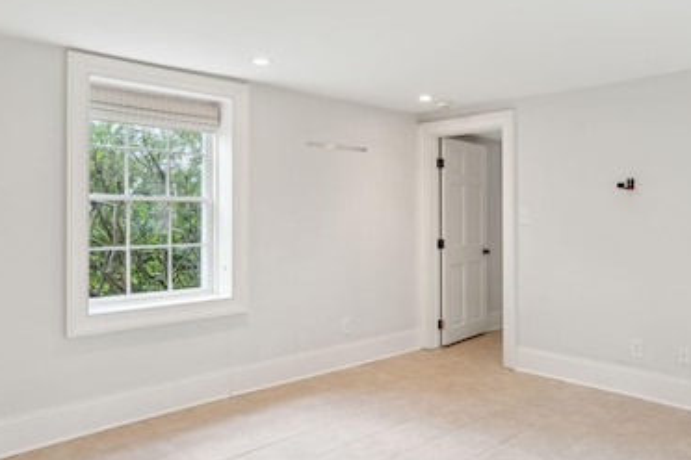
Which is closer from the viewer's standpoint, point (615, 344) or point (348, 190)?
point (615, 344)

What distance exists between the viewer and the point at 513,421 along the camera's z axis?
3.41 meters

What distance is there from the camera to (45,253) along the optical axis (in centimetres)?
355

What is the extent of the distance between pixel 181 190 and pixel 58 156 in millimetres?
844

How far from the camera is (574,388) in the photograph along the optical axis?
399 centimetres

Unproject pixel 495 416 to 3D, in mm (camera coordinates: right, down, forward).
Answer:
(991, 1227, 3516)

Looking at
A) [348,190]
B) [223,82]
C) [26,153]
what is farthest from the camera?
[348,190]

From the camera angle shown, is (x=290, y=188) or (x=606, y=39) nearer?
(x=606, y=39)

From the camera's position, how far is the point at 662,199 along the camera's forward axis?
357 centimetres

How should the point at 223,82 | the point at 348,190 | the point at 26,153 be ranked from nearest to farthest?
the point at 26,153, the point at 223,82, the point at 348,190

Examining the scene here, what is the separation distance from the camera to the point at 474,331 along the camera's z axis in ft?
19.2

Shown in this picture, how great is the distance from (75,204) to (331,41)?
1819 millimetres

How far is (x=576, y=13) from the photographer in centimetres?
253

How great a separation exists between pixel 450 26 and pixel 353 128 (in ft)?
6.97

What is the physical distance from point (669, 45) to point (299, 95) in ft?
9.00

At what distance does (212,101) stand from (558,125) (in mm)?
2647

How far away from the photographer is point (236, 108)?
4182 mm

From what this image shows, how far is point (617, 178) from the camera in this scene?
3835 mm

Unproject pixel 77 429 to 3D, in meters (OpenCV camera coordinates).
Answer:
(-1.56, 1.19, 3.62)

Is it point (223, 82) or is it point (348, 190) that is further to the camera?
point (348, 190)

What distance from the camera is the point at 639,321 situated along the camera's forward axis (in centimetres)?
372

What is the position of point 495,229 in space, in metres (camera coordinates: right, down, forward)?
(1.75, -0.01, 6.18)

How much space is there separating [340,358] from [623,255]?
97.5 inches
